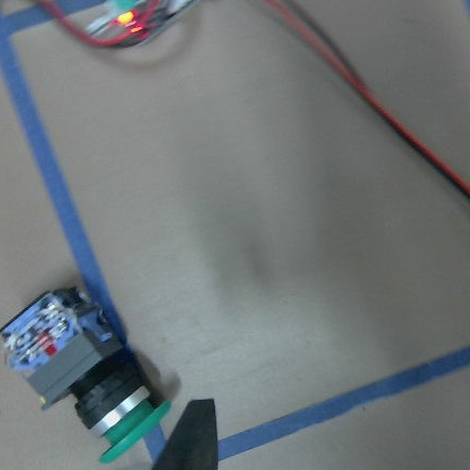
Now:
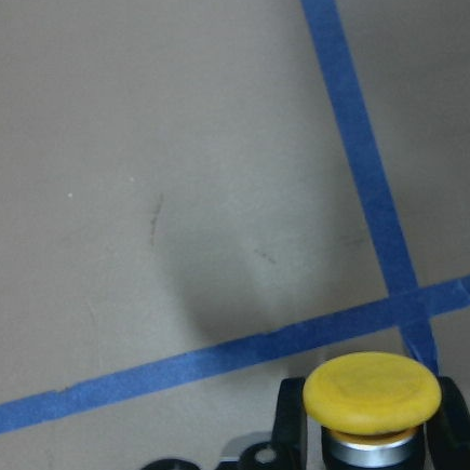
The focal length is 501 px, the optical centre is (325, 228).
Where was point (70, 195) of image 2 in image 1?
out of view
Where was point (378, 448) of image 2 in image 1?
out of view
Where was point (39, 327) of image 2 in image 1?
out of view
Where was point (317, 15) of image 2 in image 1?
[98, 290]
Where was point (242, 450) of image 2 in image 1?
on the gripper
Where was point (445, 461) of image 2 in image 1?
on the gripper
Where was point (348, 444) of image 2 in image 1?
out of view
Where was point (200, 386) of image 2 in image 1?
out of view
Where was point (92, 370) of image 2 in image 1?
out of view
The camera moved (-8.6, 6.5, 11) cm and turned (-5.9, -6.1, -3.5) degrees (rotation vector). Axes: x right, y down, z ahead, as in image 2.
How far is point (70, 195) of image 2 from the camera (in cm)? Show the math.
Match in image 1: out of view, so can't triangulate
Estimated depth ~ 16.4 cm
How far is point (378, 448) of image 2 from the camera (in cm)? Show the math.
Match in image 1: out of view, so can't triangulate
Estimated depth ~ 13.2 cm
